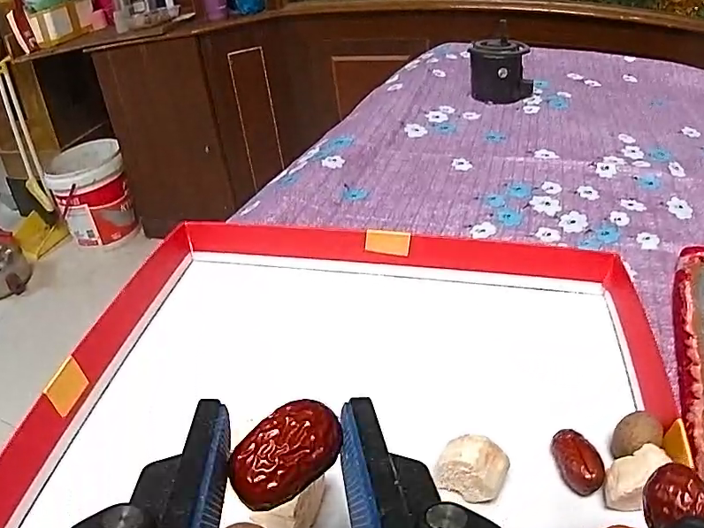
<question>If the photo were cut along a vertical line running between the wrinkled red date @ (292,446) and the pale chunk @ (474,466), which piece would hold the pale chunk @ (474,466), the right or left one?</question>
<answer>right</answer>
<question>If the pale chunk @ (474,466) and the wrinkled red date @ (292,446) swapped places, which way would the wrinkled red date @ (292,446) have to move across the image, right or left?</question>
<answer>right</answer>
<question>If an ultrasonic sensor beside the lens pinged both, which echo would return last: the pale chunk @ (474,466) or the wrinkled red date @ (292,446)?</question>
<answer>the pale chunk</answer>
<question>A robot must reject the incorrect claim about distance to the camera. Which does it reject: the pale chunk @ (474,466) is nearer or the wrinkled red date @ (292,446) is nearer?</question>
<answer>the pale chunk is nearer</answer>
